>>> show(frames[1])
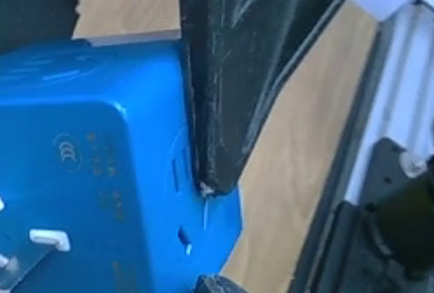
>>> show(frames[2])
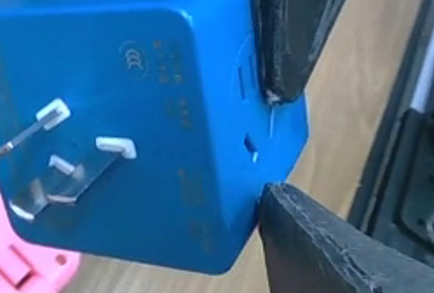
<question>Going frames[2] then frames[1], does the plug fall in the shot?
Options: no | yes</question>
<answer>yes</answer>
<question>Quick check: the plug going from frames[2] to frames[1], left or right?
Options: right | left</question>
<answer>left</answer>
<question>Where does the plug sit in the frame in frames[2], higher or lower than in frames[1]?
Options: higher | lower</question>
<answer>higher</answer>
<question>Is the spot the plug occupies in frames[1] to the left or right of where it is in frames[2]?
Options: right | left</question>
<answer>left</answer>
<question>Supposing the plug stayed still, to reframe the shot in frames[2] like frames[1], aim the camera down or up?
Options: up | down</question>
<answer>up</answer>
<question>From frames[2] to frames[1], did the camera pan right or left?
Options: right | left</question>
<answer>right</answer>
